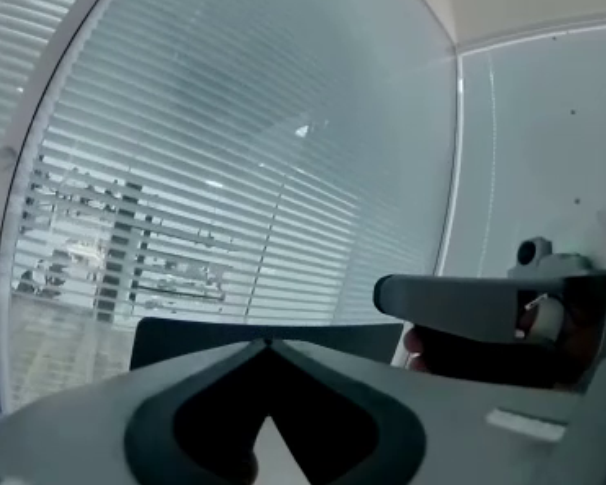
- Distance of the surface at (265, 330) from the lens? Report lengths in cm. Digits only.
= 45.7
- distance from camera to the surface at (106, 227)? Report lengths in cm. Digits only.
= 28.5
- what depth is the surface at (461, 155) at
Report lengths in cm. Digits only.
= 92.4
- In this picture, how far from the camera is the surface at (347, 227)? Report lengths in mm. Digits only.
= 579
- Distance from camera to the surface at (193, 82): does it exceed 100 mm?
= Yes.
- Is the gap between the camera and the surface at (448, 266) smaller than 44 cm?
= No.
